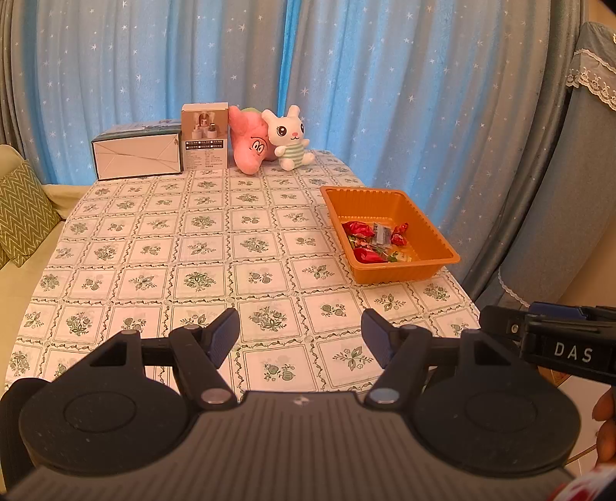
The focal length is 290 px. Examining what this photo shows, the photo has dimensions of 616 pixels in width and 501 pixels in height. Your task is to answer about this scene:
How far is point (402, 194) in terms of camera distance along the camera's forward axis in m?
0.66

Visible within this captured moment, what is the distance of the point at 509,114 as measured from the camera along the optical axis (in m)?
0.90

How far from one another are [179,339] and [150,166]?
79.1 centimetres

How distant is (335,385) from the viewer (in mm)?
334

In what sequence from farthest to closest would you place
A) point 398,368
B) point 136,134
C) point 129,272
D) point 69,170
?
1. point 69,170
2. point 136,134
3. point 129,272
4. point 398,368

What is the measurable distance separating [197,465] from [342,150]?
116.0 centimetres

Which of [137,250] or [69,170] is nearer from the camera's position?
[137,250]

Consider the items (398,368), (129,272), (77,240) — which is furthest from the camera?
(77,240)

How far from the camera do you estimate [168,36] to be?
802mm

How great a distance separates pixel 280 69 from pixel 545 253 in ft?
4.26

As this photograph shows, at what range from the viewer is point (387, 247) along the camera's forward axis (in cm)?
55.4

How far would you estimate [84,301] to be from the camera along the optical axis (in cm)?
37.3

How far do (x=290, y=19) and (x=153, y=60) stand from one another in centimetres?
53.5

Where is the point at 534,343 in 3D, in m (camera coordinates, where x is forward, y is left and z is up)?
(0.113, -0.130, -0.056)

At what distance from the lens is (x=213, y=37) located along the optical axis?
810 mm

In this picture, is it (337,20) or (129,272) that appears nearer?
(129,272)

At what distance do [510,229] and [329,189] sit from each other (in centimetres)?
110.5

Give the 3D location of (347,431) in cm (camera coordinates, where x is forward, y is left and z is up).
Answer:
(4.9, -0.9, -3.8)

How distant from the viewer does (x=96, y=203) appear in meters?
0.60

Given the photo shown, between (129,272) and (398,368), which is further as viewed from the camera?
(129,272)

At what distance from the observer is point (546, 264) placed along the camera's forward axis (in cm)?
92.1

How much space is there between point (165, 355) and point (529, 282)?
1.44m

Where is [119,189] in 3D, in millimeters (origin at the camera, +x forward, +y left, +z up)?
(667, 496, 148)
